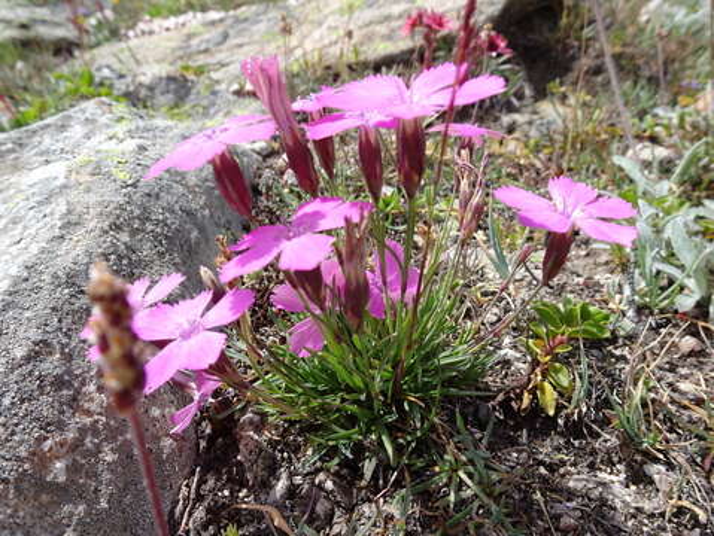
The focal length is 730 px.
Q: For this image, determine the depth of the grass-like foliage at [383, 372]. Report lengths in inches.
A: Approx. 6 in
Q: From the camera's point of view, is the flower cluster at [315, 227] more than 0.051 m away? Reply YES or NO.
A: YES
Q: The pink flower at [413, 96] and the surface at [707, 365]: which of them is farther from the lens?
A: The surface at [707, 365]
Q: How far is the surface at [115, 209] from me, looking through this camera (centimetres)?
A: Approx. 18 cm
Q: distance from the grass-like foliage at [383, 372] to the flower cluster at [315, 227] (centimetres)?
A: Approx. 5 cm
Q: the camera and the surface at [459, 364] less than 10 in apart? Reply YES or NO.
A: YES
